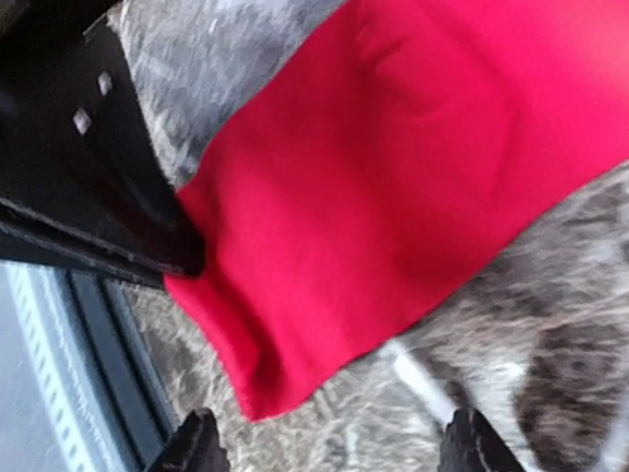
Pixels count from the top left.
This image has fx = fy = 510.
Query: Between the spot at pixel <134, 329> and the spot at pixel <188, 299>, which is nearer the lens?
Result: The spot at pixel <188, 299>.
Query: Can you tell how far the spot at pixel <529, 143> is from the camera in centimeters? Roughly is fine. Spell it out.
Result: Ten centimetres.
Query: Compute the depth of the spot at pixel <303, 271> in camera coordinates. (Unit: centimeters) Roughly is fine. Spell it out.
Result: Thirteen centimetres.
